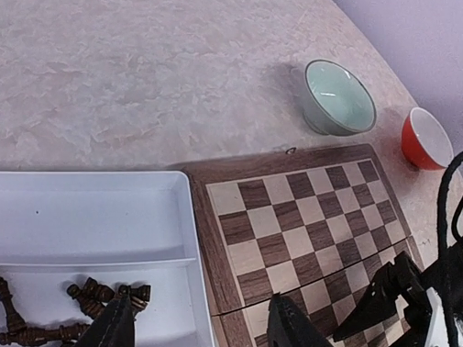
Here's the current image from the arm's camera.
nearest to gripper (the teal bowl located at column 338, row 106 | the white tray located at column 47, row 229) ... white tray
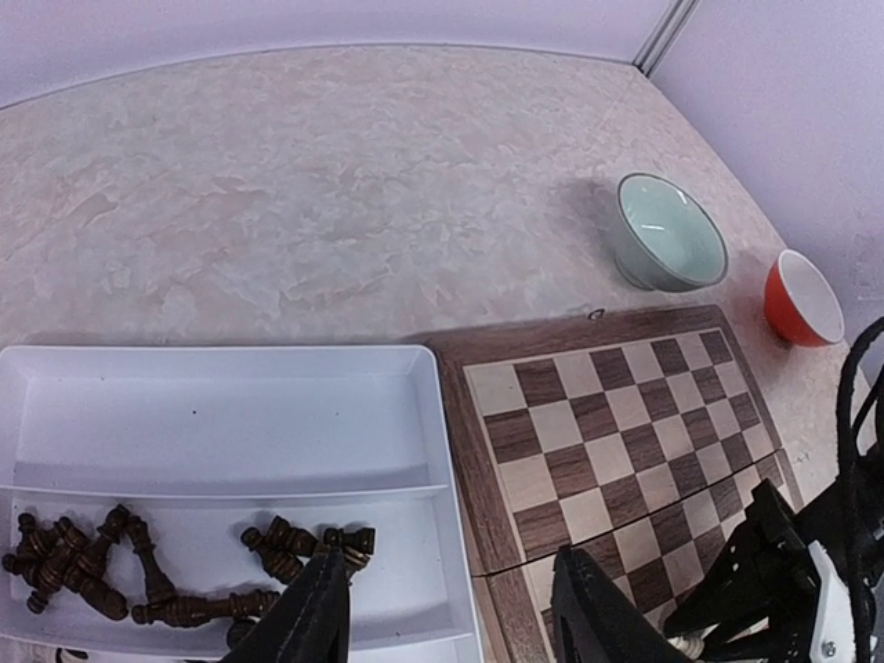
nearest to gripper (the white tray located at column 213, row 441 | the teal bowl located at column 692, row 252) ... white tray
